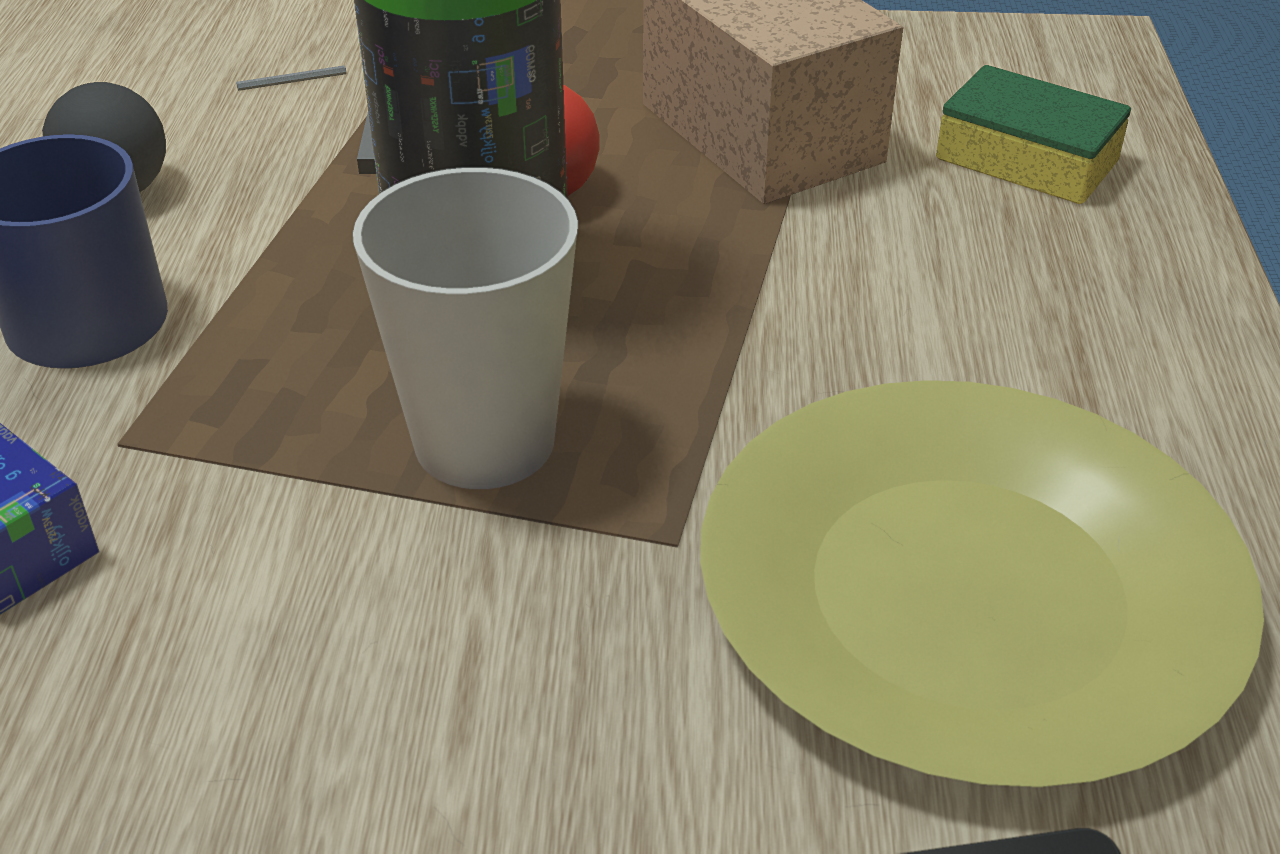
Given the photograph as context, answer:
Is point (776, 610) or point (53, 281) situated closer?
point (776, 610)

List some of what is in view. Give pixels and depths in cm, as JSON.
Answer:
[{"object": "sponge", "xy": [1032, 133], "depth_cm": 78.8}, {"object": "box", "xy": [774, 86], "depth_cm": 74.9}]

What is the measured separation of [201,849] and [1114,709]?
317mm

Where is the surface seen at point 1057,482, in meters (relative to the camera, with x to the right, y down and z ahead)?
(0.172, 0.023, 0.627)

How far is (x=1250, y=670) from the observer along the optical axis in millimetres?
536

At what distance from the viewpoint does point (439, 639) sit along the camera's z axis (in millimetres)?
573

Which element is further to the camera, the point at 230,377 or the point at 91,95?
the point at 91,95

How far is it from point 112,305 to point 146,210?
12.5 cm

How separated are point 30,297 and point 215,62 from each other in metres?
0.294

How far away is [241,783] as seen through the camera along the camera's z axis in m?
0.524

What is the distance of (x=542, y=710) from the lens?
1.799 ft

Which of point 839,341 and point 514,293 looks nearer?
point 514,293

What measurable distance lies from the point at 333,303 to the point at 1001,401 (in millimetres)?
315

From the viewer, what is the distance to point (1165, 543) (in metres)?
0.595

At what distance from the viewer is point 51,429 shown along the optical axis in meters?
0.663

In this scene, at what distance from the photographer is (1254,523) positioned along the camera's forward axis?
621mm

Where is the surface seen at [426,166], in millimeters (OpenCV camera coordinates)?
(-93, -113, 661)

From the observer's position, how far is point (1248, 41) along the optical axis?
9.149ft
